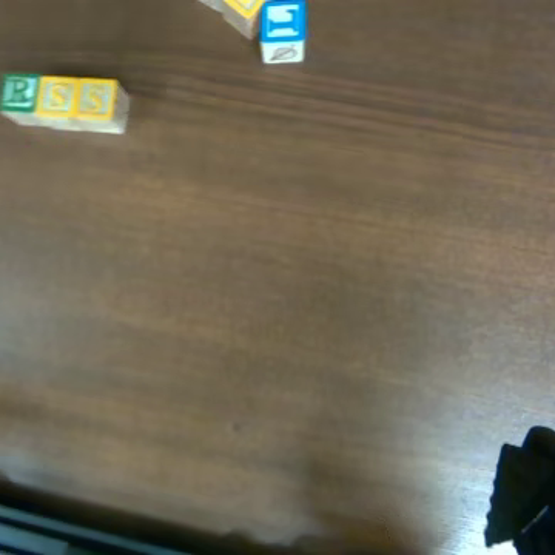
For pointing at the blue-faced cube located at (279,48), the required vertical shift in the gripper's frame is up.
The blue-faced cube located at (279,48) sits 336 mm from the gripper's fingertips.
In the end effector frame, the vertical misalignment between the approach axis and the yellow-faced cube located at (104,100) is 36 mm up.
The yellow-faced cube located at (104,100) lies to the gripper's left.
